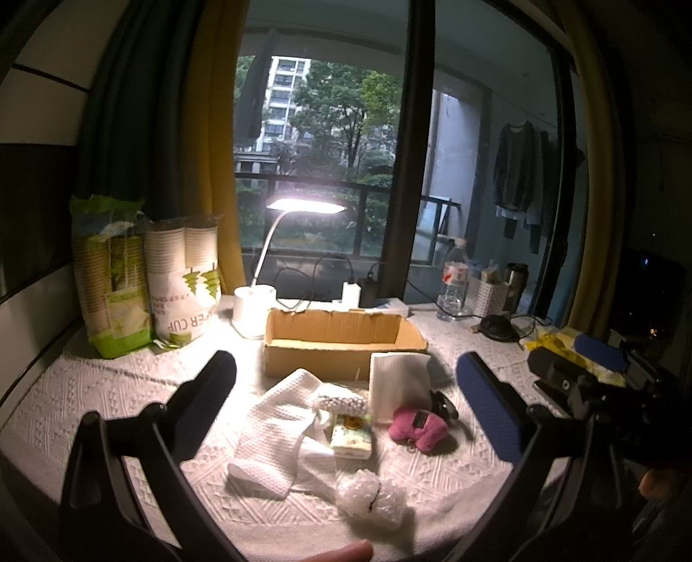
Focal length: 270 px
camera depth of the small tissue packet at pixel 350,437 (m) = 0.26
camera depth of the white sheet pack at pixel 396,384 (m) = 0.32
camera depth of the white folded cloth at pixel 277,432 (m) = 0.26
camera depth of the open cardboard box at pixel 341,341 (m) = 0.51
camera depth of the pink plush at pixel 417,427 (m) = 0.29
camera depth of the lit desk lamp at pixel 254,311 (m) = 0.51
